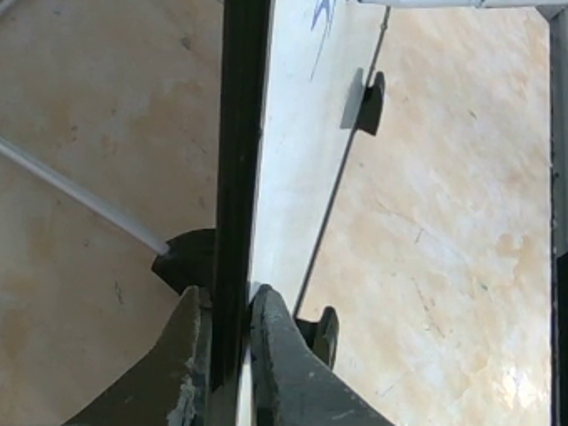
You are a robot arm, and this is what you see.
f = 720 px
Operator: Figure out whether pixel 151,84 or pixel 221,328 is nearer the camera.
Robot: pixel 221,328
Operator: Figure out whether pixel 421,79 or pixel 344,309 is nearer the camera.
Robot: pixel 344,309
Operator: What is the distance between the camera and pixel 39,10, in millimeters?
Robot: around 276 mm
